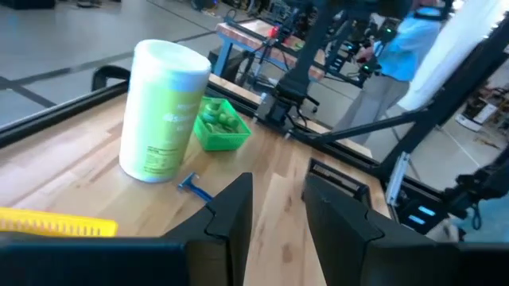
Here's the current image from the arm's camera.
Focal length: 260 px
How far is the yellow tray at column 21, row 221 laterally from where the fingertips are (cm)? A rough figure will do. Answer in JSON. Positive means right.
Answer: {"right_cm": -26}
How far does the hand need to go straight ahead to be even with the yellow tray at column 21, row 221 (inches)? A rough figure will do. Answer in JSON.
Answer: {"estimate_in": 5}
